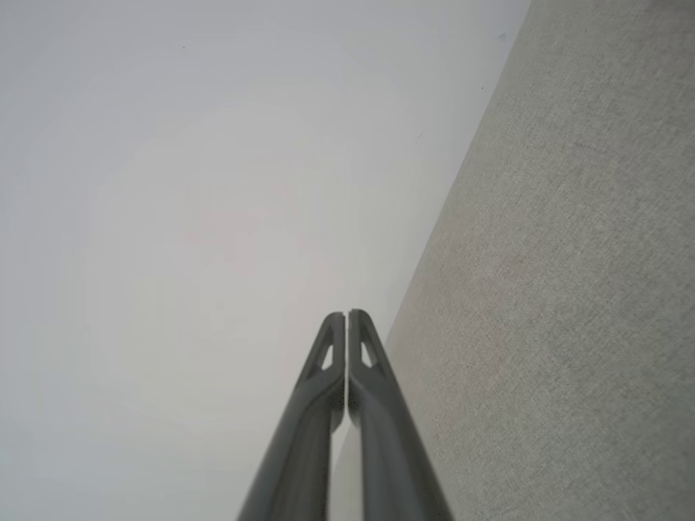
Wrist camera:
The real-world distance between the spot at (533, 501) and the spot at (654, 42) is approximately 25 cm.
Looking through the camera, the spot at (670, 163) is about 16 cm away.
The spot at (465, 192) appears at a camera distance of 36 cm.
